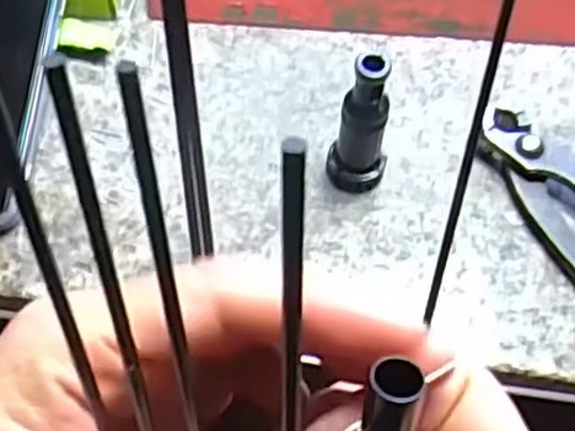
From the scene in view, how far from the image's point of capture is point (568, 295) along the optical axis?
1.079 ft

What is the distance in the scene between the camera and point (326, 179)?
350 millimetres

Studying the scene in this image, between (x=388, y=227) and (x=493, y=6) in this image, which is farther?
(x=493, y=6)

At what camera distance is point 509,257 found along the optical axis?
33.7cm

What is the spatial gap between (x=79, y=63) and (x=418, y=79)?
15.5 cm

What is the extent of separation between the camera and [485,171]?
0.355m

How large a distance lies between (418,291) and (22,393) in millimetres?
193

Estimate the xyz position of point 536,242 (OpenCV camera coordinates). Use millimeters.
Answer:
(103, 11, 340)

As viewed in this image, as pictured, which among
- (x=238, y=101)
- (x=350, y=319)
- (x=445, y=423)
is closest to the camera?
(x=350, y=319)

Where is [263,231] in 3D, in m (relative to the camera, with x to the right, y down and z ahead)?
(-0.010, 0.007, 0.338)

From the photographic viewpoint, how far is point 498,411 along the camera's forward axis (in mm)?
186

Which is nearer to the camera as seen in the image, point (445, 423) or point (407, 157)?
point (445, 423)

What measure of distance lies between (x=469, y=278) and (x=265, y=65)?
5.33 inches

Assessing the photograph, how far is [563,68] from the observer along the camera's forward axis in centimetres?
38.8

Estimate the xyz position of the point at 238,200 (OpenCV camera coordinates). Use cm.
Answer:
(-2.0, -0.6, 34.3)

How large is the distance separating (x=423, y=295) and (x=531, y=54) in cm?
14.1

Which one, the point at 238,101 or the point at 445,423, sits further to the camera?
the point at 238,101

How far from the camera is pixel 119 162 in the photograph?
0.349 m

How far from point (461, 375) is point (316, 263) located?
0.488 ft

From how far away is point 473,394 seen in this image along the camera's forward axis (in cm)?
18.5

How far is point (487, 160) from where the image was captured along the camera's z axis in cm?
35.6

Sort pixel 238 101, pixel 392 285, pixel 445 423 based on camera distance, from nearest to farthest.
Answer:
pixel 445 423 → pixel 392 285 → pixel 238 101

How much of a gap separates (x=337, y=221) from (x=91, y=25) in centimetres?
14.7
